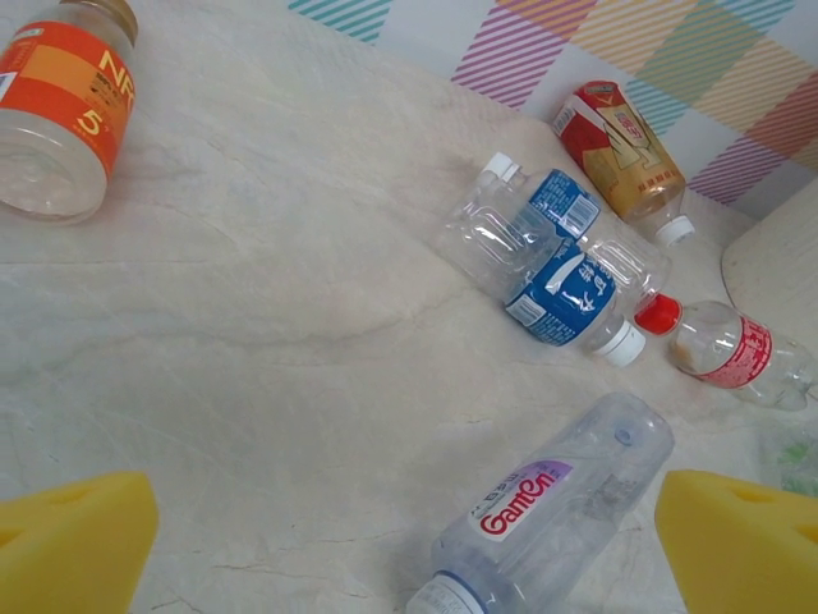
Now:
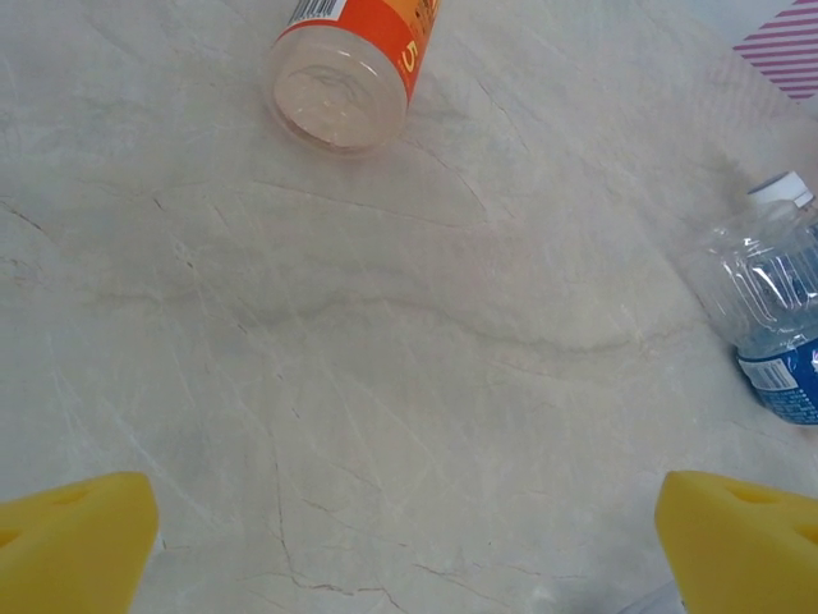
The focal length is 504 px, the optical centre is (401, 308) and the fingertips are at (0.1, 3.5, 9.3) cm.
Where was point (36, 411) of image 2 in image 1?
out of view
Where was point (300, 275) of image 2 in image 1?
[42, 335]
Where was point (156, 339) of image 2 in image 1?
out of view
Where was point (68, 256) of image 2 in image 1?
out of view
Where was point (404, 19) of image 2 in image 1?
[76, 94]
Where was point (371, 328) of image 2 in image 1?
[128, 364]
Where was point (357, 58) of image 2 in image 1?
[36, 132]
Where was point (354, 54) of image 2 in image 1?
[33, 129]
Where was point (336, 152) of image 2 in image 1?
[60, 221]
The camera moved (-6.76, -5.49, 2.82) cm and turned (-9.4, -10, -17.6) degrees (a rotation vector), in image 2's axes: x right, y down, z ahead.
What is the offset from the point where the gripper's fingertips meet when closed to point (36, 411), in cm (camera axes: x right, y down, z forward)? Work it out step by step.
In image 1: out of view, so can't triangulate
Estimated depth ≈ 16.4 cm
Right of the camera ≈ -12.1 cm
Down from the camera ≈ 3.4 cm
Offset = (right, down, depth) − fingertips = (-12.1, 3.4, 16.4) − (0.1, 3.5, 9.3) = (-12.2, -0.1, 7.1) cm
Would the fingertips close on that exact spot? no
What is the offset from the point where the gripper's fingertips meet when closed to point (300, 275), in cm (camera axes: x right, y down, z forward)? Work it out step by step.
In image 1: (42, 335)
Lens distortion: small
Corrected for the turn = (42, 335) rotated by (9.4, 10, 17.6) degrees = (174, 166)
Disparity in x = 174 − 300 = -126 px
Pixels from centre = 174 − 401 = -227 px
Depth = (focal length × move right − pixels from centre × move ahead) ÷ disparity = (504 × (-6.76) − (-227) × 2.82) ÷ (-126) = (-3407.04 − (-640.14)) ÷ (-126) = -2766.9 ÷ (-126) = 22.0 cm
Right of the camera = (x − centre x) × depth ÷ focal length = (300 − 401) × 22.0 ÷ 504 = -4.4 cm
Down from the camera = (y − centre y) × depth ÷ focal length = (275 − 308) × 22.0 ÷ 504 = -1.4 cm
Offset = (right, down, depth) − fingertips = (-4.4, -1.4, 22.0) − (0.1, 3.5, 9.3) = (-4.5, -4.9, 12.7) cm
Would the fingertips close on that exact spot? no
